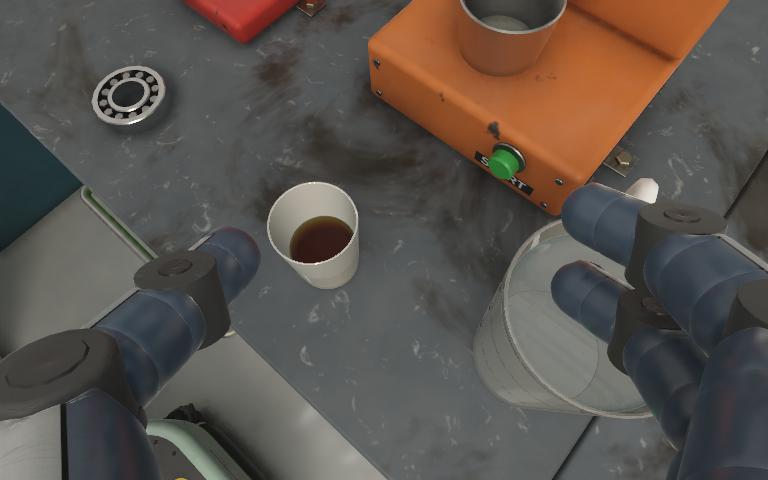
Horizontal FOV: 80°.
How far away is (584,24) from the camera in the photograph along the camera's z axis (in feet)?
1.288

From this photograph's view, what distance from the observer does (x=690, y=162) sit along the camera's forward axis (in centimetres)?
41.8

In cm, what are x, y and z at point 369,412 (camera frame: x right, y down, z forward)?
(-1.1, 13.1, 34.5)

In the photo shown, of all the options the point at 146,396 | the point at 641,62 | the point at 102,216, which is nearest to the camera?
the point at 146,396

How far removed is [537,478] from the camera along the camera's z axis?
0.325 metres

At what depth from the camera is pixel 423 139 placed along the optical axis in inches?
17.15

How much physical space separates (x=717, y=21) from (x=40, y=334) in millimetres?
1609

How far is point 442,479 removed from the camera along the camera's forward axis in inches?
12.86

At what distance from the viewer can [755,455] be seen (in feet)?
0.149

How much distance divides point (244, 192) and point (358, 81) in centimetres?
16.3

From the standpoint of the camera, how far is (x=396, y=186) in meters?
0.417

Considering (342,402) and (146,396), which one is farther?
(342,402)

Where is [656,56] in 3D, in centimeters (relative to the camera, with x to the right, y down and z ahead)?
(22.6, -15.2, 37.7)

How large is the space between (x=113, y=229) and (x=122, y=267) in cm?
90.2

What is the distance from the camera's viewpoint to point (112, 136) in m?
0.447

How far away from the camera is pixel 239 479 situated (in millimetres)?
925

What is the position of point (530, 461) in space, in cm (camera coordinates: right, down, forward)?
(10.6, 16.1, 32.9)

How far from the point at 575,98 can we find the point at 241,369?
1109 millimetres

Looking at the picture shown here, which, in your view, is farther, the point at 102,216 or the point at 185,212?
the point at 102,216

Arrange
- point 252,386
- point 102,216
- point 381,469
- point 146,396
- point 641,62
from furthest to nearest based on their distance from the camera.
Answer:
point 252,386 → point 102,216 → point 641,62 → point 381,469 → point 146,396

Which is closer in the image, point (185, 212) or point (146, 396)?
point (146, 396)

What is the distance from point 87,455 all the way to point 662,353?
0.102 metres
